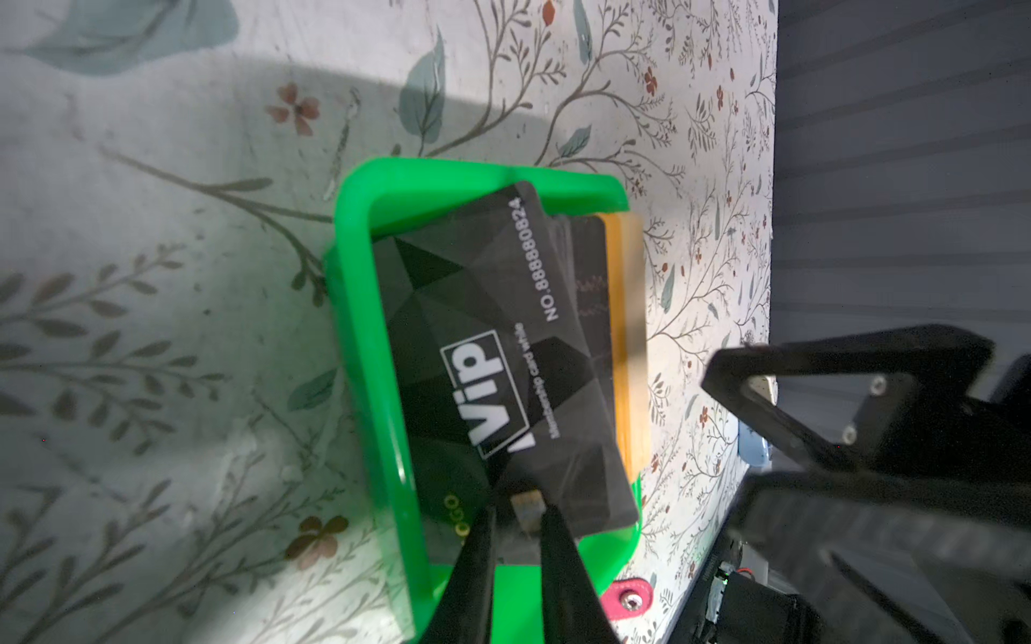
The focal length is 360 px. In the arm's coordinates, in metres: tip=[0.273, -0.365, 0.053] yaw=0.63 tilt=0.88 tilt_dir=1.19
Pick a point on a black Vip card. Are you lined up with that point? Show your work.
Black Vip card: pixel (491, 356)
Where the gripper would land if lowered vertically: (512, 532)
Gap right in the picture ≈ -0.008 m
Gap up in the picture ≈ 0.044 m
Picture right, in the arm's axes = (cos(yaw), sin(yaw)) = (cos(0.63), sin(0.63)) = (0.808, 0.589)
Picture up, in the arm's axes = (-sin(yaw), cos(yaw)) = (-0.589, 0.808)
Move = gap right * picture right + gap up * picture up = -0.008 * (0.808, 0.589) + 0.044 * (-0.589, 0.808) = (-0.032, 0.031) m
New position = tip + move = (0.273, -0.365) + (-0.032, 0.031) = (0.241, -0.334) m
Length of the move = sqrt((-0.032)^2 + 0.031^2) = 0.045 m
Lined up (within 0.02 m)? 0.045 >= 0.02, so no
